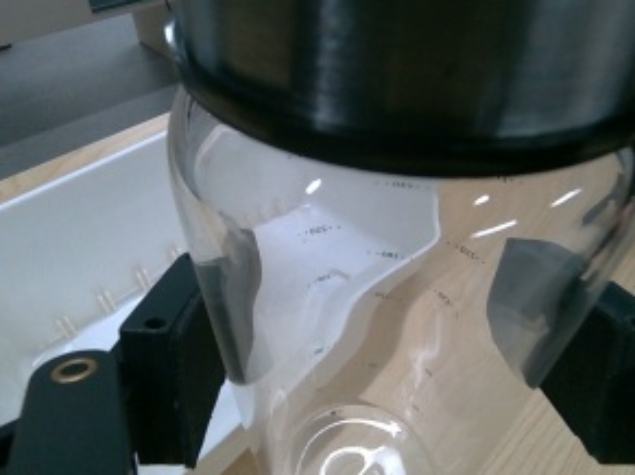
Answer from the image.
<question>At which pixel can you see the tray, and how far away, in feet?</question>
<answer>(x=1, y=269), 0.7 feet</answer>
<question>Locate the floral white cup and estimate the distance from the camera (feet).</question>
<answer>No floral white cup visible</answer>
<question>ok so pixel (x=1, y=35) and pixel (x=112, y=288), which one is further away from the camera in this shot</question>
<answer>Pixel (x=1, y=35)</answer>
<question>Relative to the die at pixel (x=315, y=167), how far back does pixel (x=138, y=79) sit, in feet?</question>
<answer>Not found</answer>
